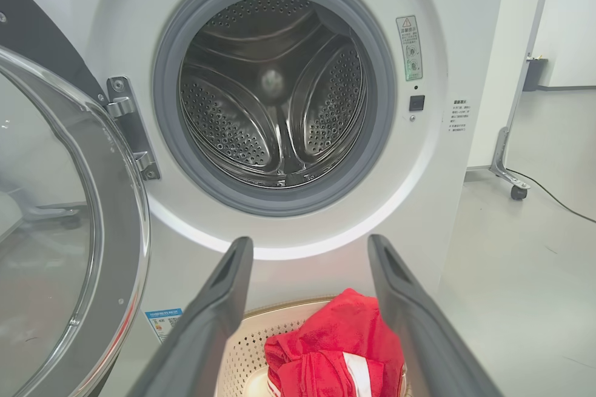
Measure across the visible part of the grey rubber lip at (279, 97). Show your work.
True size: about 29.9 cm
Edges: (153, 97), (395, 97)
Apparent size = 395 - 153 = 242 px
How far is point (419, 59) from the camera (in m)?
0.365
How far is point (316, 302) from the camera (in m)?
0.491
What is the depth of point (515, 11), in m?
0.807
